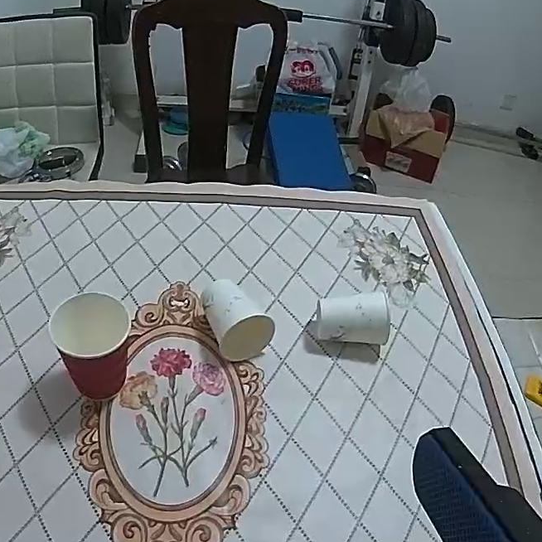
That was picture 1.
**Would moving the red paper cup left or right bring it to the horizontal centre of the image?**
right

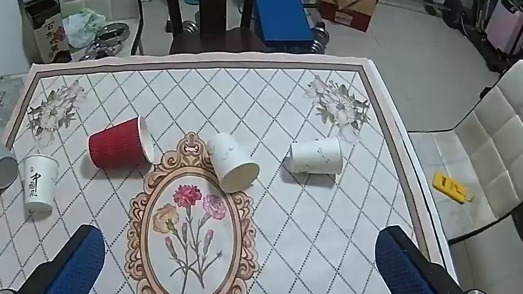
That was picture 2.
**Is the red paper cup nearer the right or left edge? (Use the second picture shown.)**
left

